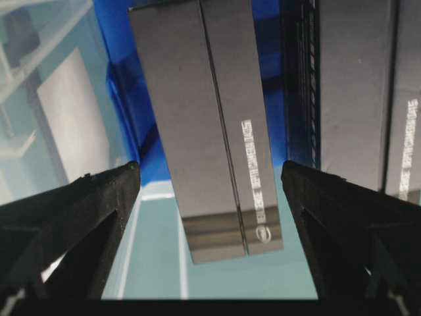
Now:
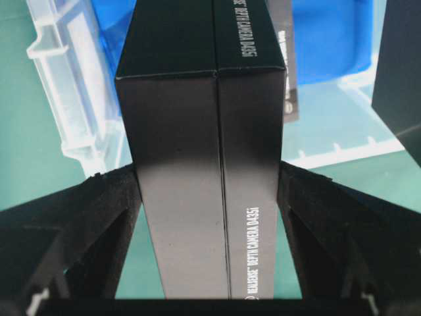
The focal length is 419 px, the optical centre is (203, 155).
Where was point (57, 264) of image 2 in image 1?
on the gripper
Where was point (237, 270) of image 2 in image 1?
out of view
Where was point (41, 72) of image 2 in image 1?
out of view
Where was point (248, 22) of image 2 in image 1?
out of view
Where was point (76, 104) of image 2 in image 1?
hidden
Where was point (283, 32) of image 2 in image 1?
[416, 103]
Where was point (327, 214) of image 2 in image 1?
on the gripper
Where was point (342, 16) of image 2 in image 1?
out of view
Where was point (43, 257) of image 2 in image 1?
on the gripper
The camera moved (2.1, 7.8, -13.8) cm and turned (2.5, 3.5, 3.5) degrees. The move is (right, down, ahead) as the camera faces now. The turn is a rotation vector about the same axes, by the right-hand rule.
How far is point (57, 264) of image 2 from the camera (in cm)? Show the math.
Same point in image 1: it moves with the camera, so can't triangulate
Depth by eye ≈ 9.4 cm
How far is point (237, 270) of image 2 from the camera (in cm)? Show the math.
Same point in image 1: out of view, so can't triangulate
Depth by eye ≈ 18.0 cm
